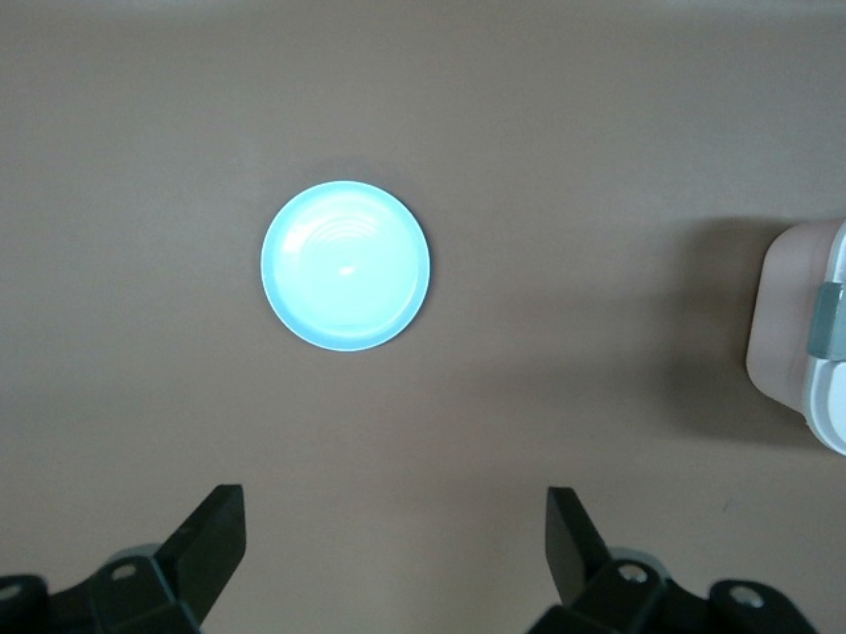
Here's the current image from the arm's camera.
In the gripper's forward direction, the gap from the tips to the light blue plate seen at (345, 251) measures 415 millimeters.
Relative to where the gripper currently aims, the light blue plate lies 81 millimeters to the left and 105 millimeters up.
